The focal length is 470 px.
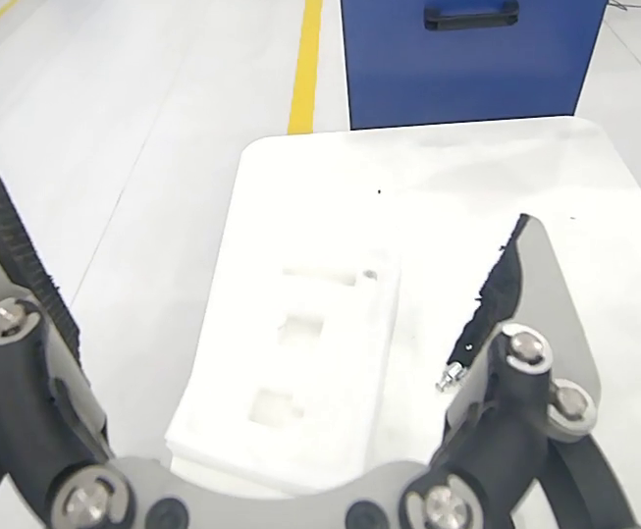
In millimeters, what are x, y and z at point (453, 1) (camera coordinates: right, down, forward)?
(213, -413, 708)

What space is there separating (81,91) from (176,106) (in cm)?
61.1

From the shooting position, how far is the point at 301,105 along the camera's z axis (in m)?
1.90

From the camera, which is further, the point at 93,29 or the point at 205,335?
the point at 93,29

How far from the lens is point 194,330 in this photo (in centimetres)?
132.5

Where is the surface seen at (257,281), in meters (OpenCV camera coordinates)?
(-0.081, 0.021, 0.613)

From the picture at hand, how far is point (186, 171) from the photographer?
1.72m

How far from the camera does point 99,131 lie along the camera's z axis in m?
1.94

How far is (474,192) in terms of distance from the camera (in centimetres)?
71.2

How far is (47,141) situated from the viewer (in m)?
1.94

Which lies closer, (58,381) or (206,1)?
(58,381)

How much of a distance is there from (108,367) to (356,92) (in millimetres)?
977

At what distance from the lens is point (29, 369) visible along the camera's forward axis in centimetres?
7.2

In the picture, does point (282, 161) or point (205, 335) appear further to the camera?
point (282, 161)

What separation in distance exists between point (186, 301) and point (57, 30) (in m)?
2.45

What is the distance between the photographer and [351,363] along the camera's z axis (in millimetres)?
533

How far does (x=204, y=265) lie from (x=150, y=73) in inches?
52.03
